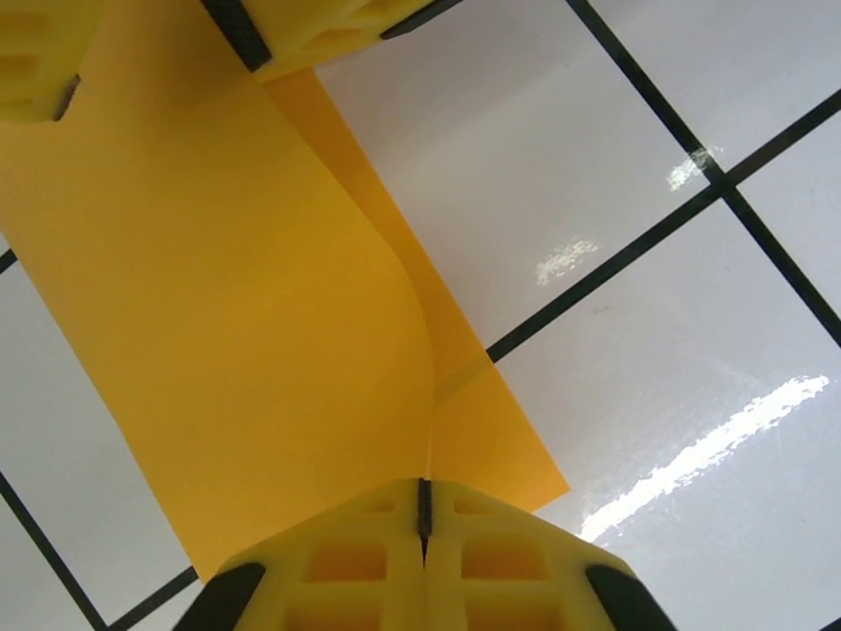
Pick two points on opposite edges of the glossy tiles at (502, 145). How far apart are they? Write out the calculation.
Physical size ≈ 6.2 cm
Edges: (401, 209), (619, 72)
Apparent size = √((619 − 401)² + (209 − 72)²) = 257 px
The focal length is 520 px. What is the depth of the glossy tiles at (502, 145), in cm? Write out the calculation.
Distance = focal length × physical size / apparent size = 520 × 6.2 / 257 = 12.5 cm
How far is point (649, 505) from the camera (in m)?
0.126
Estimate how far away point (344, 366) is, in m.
0.136
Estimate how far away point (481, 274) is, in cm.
12.9
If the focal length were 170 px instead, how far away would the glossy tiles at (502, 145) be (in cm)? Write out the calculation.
Distance = focal length × physical size / apparent size = 170 × 6.2 / 257 = 4.1 cm
